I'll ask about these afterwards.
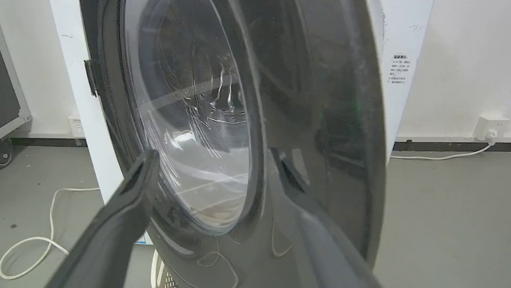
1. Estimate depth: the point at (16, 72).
About 96.8 cm.
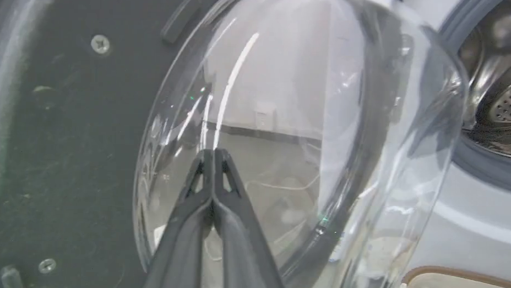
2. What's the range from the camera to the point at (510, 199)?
About 42.9 cm.
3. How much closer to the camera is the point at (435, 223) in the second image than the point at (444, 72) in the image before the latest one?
53.9 cm.
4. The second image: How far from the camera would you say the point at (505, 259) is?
About 46.1 cm.
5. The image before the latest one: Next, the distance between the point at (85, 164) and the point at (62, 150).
About 20.2 cm.
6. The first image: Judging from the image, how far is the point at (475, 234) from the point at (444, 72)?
About 55.7 cm.
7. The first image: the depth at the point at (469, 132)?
About 114.8 cm.
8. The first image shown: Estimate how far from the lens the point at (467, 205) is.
About 89.5 cm.
